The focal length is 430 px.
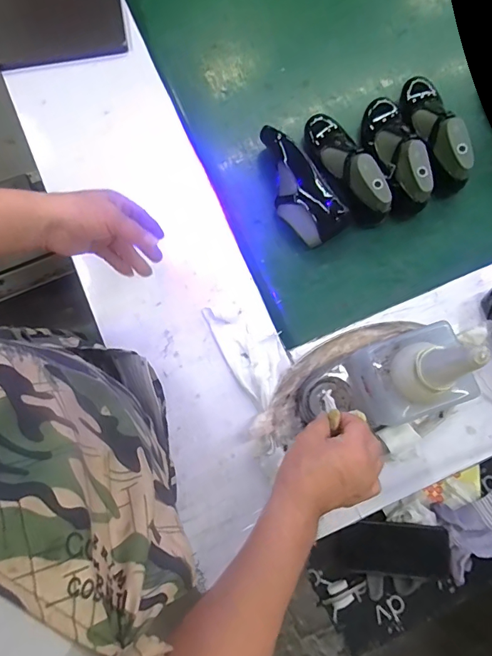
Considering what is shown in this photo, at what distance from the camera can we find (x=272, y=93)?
0.801 metres

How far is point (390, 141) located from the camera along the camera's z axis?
0.709 m

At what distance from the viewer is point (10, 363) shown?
0.282 metres

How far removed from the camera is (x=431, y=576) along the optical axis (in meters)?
0.657

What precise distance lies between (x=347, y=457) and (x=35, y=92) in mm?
764

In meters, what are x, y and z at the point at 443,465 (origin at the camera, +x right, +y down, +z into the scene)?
(0.279, 0.194, 0.601)

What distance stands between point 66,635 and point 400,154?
71.9 cm

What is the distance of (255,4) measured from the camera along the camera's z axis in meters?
0.833

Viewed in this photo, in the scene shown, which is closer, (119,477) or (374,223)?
(119,477)

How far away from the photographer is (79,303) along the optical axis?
1422 millimetres

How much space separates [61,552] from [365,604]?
0.629m

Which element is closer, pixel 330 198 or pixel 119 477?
pixel 119 477

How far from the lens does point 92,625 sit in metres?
0.204

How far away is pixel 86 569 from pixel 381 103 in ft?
2.641

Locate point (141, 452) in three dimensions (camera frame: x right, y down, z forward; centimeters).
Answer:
(-7.8, 9.3, 32.0)

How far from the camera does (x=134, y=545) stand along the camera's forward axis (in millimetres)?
262

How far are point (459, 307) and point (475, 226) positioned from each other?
178 millimetres

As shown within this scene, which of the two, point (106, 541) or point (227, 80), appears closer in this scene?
point (106, 541)

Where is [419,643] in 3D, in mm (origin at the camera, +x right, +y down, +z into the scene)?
(531, 965, 1302)

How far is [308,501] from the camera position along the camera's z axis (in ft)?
1.362

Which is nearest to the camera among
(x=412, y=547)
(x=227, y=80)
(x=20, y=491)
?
(x=20, y=491)

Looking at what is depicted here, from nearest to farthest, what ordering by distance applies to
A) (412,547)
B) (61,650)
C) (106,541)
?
(61,650), (106,541), (412,547)

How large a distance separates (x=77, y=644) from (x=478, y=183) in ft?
2.758
